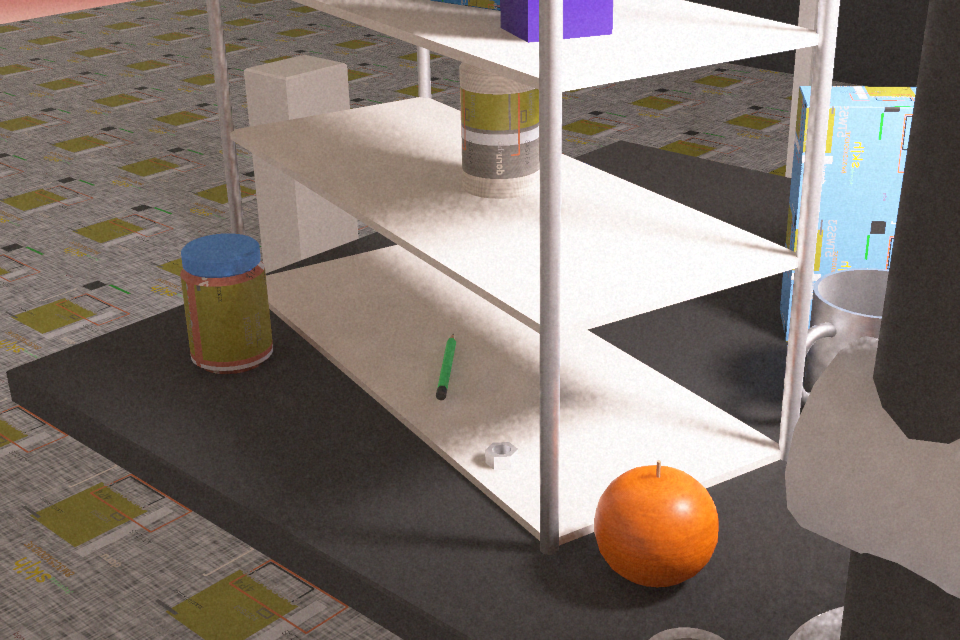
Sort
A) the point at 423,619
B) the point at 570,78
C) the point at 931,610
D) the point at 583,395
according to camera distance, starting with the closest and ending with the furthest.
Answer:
the point at 931,610
the point at 570,78
the point at 423,619
the point at 583,395

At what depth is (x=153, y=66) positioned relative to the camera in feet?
15.04

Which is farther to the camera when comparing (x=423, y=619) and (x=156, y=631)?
(x=156, y=631)

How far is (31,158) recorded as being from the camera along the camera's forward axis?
3.58m

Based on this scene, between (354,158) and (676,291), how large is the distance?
0.35 metres

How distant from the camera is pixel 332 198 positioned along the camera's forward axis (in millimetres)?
923

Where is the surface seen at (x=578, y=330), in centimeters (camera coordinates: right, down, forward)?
(5.6, 0.6, 71.4)

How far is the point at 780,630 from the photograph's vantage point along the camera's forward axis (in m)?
0.69

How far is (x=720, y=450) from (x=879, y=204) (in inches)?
9.87

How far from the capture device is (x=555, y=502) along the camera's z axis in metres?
0.74

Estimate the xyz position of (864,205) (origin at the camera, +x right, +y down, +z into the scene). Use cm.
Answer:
(29.5, -8.8, 96.2)

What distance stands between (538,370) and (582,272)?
203 mm

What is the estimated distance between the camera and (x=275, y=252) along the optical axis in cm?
247.8

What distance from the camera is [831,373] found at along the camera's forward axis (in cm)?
55.4

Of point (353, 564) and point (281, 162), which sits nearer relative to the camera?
point (353, 564)

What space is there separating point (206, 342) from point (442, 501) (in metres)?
0.26

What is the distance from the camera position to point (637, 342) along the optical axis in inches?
40.30
